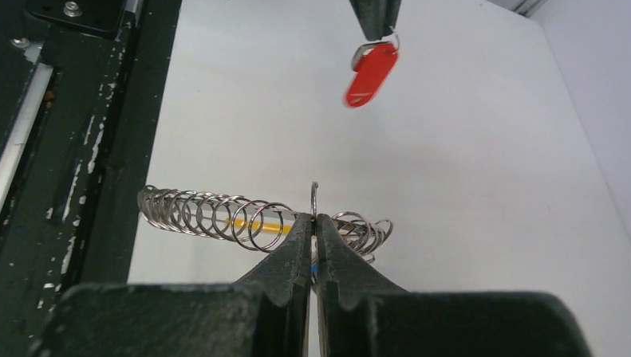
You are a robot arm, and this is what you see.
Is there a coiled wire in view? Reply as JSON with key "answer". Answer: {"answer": "yes"}
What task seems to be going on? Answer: The gripper seems to be working with a small red item hanging from a dark holder.
How far away does the spot at (x=163, y=204) sit from the point where this was shot? Give it in centimeters. Tell me briefly. Answer: Somewhere near 16.7 centimetres.
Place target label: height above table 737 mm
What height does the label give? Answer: The label gives a height of 737 mm above the table.
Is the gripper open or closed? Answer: The gripper looks closed, with its dark fingers together.
